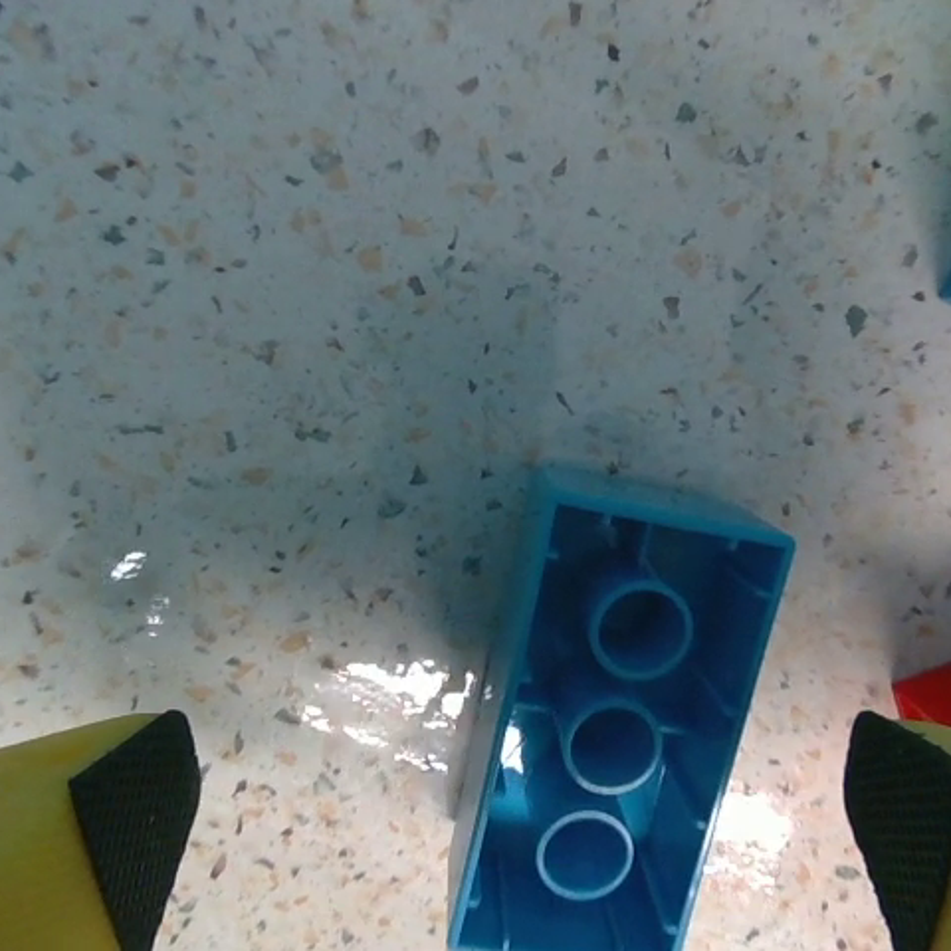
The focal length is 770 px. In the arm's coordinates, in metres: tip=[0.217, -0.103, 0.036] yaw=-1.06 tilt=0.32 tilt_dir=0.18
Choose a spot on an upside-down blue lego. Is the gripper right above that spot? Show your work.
Upside-down blue lego: pixel (621, 743)
Going straight down, the gripper lands at: (515, 728)
Offset right in the picture ≈ 0.014 m
Offset up in the picture ≈ -0.003 m
Picture right, in the arm's axes = (cos(yaw), sin(yaw)) = (cos(-1.06), sin(-1.06)) = (0.489, -0.872)
Picture up, in the arm's axes = (-sin(yaw), cos(yaw)) = (0.872, 0.489)
Move = offset right · picture right + offset up · picture up = 0.014 · (0.489, -0.872) + (-0.003) · (0.872, 0.489) = (0.004, -0.014) m
New position = tip + move = (0.217, -0.103) + (0.004, -0.014) = (0.221, -0.117) m
Length of the move = √(0.004² + (-0.014)²) = 0.015 m
Lined up (within 0.02 m)? 0.015 < 0.02, so yes
